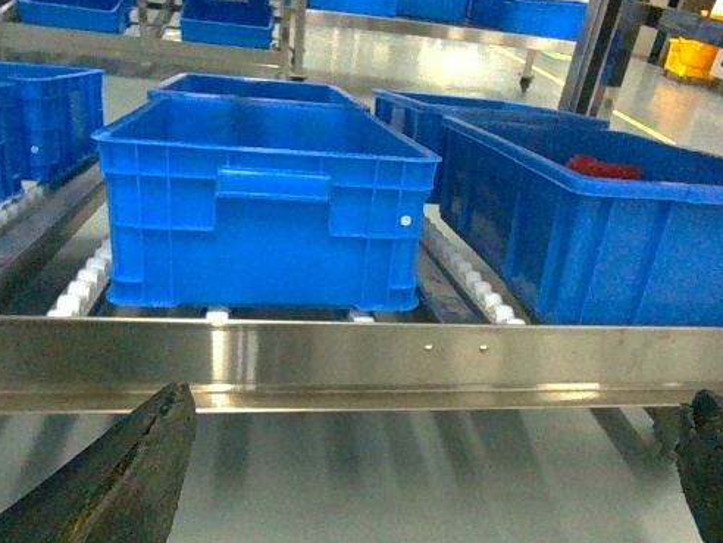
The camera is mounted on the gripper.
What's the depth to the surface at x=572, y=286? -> 61cm
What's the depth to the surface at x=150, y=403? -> 9cm
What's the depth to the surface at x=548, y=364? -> 62cm
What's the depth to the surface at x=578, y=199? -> 59cm
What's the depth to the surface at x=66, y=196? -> 86cm
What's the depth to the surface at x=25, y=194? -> 93cm
